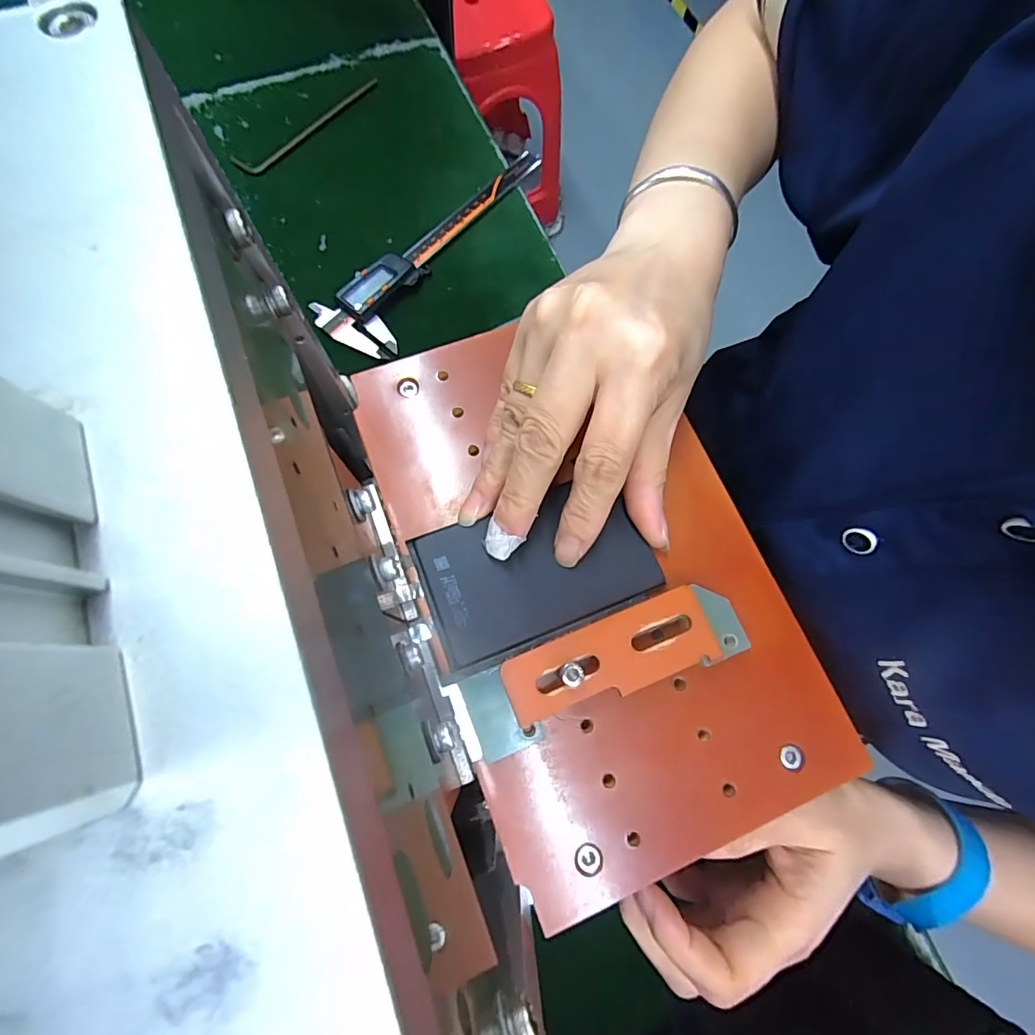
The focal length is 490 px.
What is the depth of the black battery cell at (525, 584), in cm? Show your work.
Endpoints: (430, 613), (638, 532)
Physical span ≈ 8.9 cm
Span in pixels = √((638 - 430)² + (613 - 532)²) = 223 px
Depth = focal length · physical span / span in pixels = 490 · 8.9 / 223 = 19.6 cm
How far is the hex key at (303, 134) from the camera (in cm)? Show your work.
Endpoints: (232, 164), (377, 83)
Physical span ≈ 14.2 cm
Span in pixels = √((377 - 232)² + (164 - 83)²) = 166 px
Depth = focal length · physical span / span in pixels = 490 · 14.2 / 166 = 41.9 cm
